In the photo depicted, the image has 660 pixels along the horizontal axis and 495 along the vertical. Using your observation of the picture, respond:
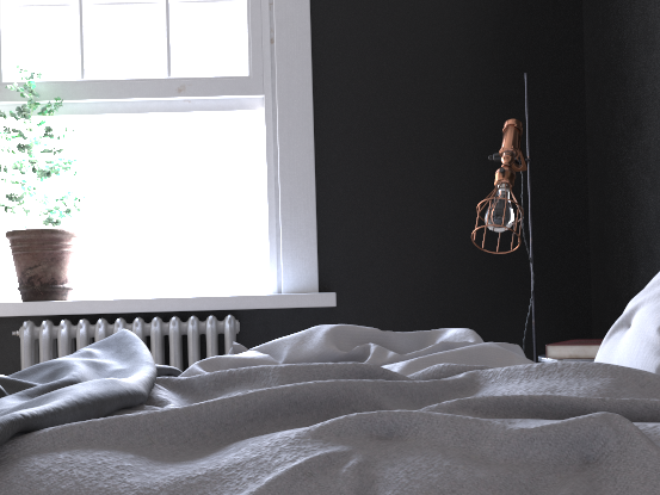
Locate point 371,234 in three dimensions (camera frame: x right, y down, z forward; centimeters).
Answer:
(21, -6, 538)

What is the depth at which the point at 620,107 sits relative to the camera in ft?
16.3

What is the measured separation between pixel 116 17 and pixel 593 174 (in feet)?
8.21

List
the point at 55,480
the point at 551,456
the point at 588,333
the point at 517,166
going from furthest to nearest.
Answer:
1. the point at 588,333
2. the point at 517,166
3. the point at 551,456
4. the point at 55,480

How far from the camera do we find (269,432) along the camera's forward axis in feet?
5.55

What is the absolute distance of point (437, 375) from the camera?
7.04 feet

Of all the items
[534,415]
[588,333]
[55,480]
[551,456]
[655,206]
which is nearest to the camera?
[55,480]

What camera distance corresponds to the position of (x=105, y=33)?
5264mm

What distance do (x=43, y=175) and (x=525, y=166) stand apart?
2240mm

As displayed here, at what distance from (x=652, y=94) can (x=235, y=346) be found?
2.64 metres

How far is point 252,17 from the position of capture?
5.29 meters

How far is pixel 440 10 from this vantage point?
215 inches

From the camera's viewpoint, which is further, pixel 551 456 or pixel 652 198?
pixel 652 198

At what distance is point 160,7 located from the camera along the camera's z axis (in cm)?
529

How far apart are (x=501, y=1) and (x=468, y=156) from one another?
0.81 meters

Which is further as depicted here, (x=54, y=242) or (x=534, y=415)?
(x=54, y=242)

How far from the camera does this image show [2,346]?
523cm

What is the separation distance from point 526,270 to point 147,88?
6.93 ft

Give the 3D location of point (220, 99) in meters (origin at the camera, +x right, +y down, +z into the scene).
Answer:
(-0.55, -0.74, 5.31)

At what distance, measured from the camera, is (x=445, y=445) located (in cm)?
144

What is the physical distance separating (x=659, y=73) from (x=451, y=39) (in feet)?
4.15

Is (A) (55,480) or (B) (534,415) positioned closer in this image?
(A) (55,480)

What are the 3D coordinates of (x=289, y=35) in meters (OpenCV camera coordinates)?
(-0.20, -1.04, 5.26)
